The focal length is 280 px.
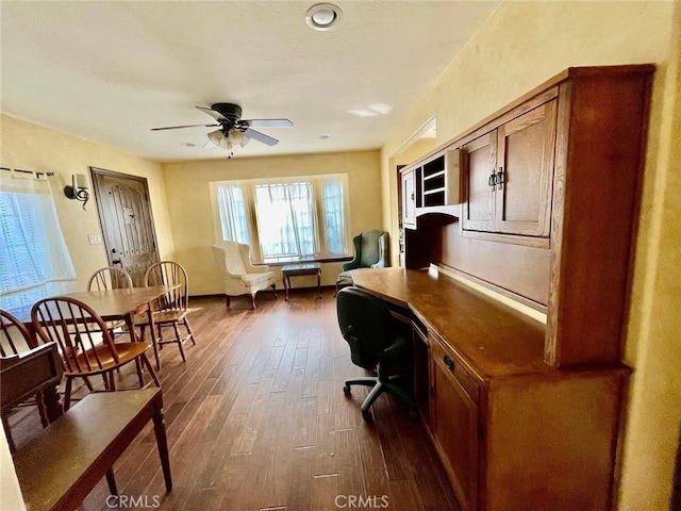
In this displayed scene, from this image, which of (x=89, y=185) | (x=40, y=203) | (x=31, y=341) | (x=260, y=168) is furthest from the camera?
(x=260, y=168)

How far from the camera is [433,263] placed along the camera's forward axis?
2658 mm

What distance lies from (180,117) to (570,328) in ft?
11.0

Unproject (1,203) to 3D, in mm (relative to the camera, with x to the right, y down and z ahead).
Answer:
(-2878, -438, 2367)

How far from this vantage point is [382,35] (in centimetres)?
163

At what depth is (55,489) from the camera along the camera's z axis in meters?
0.95

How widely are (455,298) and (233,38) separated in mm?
2031

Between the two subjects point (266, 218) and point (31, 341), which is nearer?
point (31, 341)

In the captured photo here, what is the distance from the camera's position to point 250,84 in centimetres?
212

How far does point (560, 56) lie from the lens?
3.64ft

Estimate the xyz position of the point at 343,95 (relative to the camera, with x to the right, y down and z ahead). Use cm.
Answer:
(2, -141, 245)

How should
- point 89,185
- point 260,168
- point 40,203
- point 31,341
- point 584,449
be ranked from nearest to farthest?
point 584,449 < point 31,341 < point 40,203 < point 89,185 < point 260,168

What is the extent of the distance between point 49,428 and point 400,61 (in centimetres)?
278

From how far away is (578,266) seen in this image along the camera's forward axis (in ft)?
2.97

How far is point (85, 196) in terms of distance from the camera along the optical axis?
3.20 meters

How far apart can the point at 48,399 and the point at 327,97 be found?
2.78 meters

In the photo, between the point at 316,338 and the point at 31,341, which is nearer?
the point at 31,341

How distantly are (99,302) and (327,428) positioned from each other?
7.21 ft

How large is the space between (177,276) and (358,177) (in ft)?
12.1

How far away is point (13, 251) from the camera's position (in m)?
2.42

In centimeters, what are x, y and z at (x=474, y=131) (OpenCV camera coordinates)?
(66, -61, 137)

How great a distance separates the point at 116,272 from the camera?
12.1 feet
